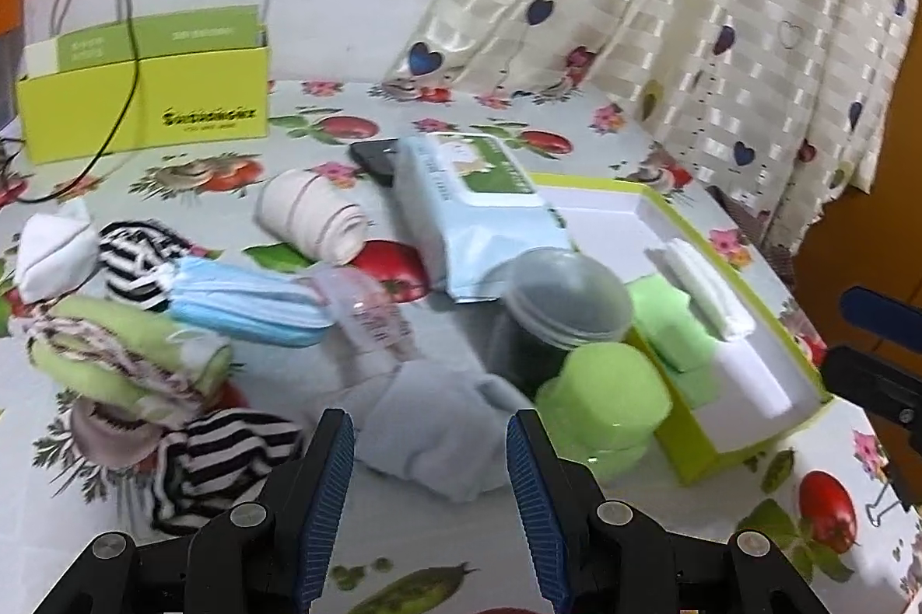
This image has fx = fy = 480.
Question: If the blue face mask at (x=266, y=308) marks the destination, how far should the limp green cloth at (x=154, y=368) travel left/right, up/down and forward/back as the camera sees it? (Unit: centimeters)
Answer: 4.7 cm to the right, 2.7 cm up, 2.8 cm forward

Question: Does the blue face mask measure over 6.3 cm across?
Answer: no

